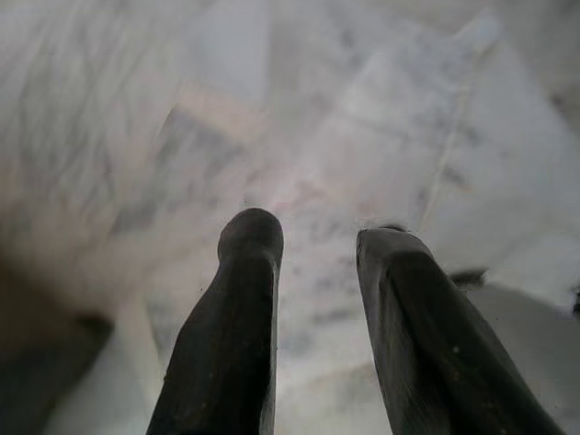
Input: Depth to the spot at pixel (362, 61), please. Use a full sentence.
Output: From the lens, the spot at pixel (362, 61) is about 61.4 centimeters away.
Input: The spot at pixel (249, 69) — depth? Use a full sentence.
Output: Along the camera's viewing axis, the spot at pixel (249, 69) is 65.0 centimeters out.
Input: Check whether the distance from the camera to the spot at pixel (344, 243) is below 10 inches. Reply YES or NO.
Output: NO
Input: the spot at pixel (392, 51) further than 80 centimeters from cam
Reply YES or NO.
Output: NO
